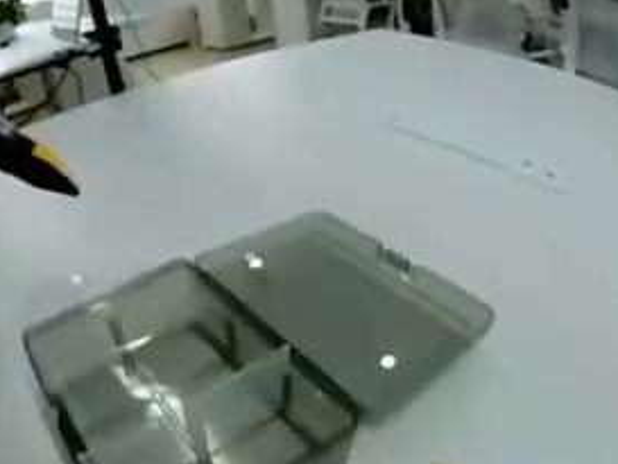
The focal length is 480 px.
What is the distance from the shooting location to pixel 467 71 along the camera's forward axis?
0.869 metres

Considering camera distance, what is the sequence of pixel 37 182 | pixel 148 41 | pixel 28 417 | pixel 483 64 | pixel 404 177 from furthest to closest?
1. pixel 148 41
2. pixel 483 64
3. pixel 404 177
4. pixel 37 182
5. pixel 28 417

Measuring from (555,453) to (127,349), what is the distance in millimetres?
271

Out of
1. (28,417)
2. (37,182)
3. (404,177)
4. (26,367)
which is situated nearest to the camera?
(28,417)

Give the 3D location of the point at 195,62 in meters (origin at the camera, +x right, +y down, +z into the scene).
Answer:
(-0.995, -1.611, 4.227)

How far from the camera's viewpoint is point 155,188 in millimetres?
480

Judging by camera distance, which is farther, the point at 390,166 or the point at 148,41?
the point at 148,41

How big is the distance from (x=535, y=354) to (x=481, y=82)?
25.27 inches

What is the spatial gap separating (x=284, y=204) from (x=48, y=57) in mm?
615

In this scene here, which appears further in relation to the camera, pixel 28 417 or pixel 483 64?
pixel 483 64

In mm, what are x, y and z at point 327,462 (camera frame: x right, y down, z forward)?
(13, 100, 195)

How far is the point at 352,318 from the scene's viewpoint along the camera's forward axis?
0.283m

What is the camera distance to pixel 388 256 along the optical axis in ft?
1.062

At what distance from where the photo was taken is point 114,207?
45.4cm

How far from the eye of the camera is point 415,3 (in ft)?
11.417

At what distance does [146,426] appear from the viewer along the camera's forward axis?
23.6 cm

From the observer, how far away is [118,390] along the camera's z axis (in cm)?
25.7

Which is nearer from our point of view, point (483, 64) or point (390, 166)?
point (390, 166)

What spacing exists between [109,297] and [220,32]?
188.53 inches

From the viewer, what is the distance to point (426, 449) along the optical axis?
9.08 inches

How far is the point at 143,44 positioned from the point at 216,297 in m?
5.119

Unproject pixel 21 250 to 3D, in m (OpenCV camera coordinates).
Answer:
(-0.266, 0.015, 0.389)

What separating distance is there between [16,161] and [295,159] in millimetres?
304
